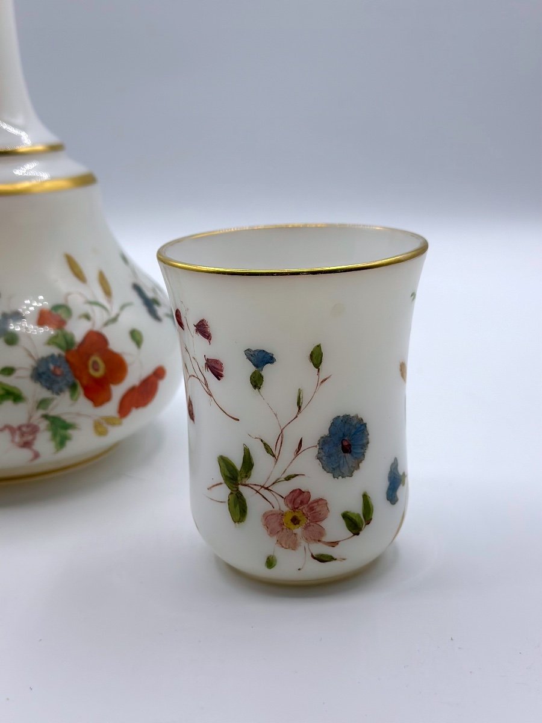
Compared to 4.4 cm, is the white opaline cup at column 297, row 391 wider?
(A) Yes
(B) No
(A) Yes
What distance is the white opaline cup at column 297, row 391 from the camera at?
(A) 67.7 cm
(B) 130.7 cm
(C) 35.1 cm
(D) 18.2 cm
(C) 35.1 cm
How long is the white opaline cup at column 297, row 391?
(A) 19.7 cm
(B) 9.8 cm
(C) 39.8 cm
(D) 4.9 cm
(B) 9.8 cm
